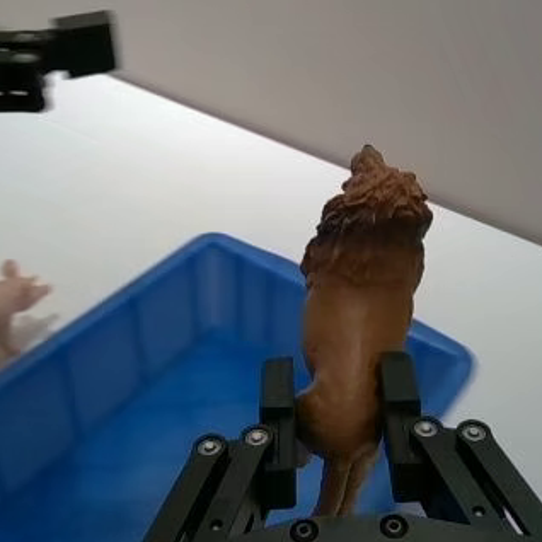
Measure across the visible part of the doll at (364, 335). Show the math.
Physical size ≈ 2.5 cm
Edges: (304, 321), (402, 344)
Apparent size = √((402 − 304)² + (344 − 321)²) = 101 px
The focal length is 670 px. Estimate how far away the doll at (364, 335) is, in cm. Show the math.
Depth = focal length × physical size ÷ apparent size = 670 × 2.5 ÷ 101 = 16.6 cm
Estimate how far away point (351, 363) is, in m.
0.164
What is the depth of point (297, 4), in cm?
58.1
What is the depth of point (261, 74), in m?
0.635
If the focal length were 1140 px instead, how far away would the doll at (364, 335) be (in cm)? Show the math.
Depth = focal length × physical size ÷ apparent size = 1140 × 2.5 ÷ 101 = 28.2 cm
